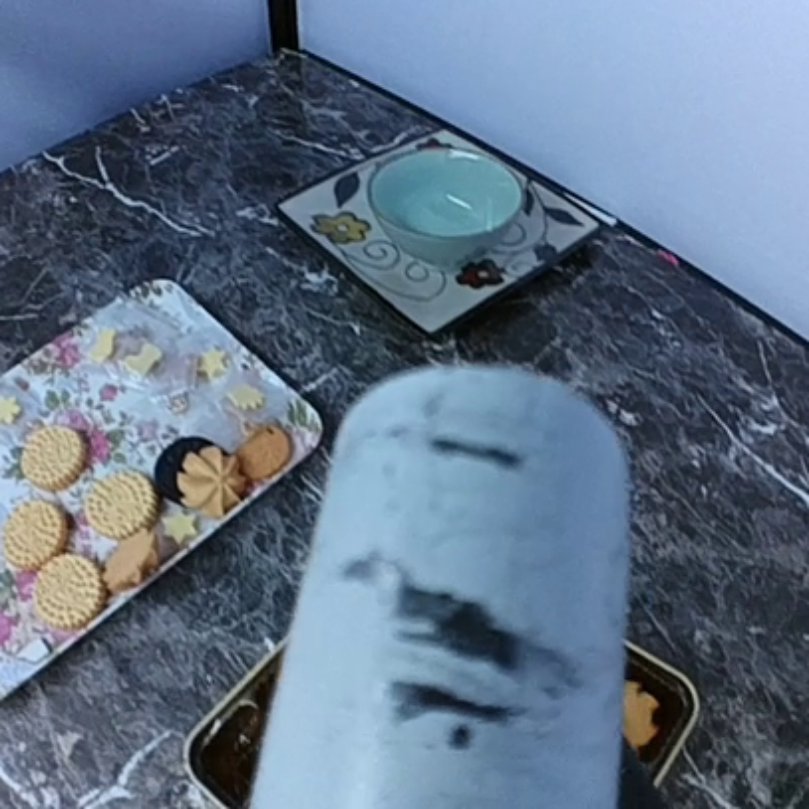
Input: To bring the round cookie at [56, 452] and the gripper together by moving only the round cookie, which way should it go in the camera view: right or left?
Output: right
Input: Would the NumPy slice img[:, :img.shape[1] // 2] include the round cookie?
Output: yes
